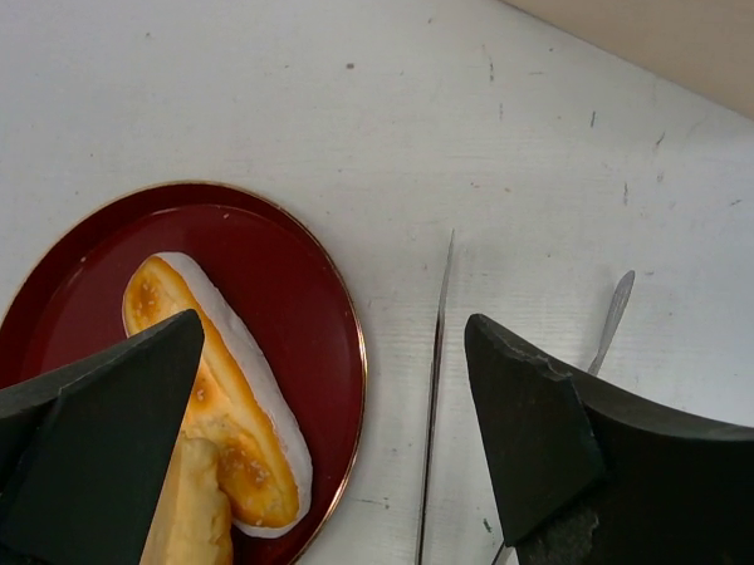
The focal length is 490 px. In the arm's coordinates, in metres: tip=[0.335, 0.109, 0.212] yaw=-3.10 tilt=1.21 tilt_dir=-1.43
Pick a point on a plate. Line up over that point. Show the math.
Plate: pixel (269, 266)
Spot straight below the gripper: (414, 382)
Offset right in the picture ≈ -0.105 m
Offset up in the picture ≈ 0.085 m
Picture right, in the arm's axes = (cos(yaw), sin(yaw)) = (cos(-3.10), sin(-3.10)) = (-0.999, -0.042)
Picture up, in the arm's axes = (-sin(yaw), cos(yaw)) = (0.042, -0.999)
Move = offset right · picture right + offset up · picture up = -0.105 · (-0.999, -0.042) + 0.085 · (0.042, -0.999) = (0.108, -0.081) m
Goal = tip + move = (0.335, 0.109) + (0.108, -0.081) = (0.443, 0.028) m
Length of the move = √(0.108² + (-0.081)²) = 0.135 m
Already lined up (within 0.02 m)? 0.135 ≥ 0.02, so no
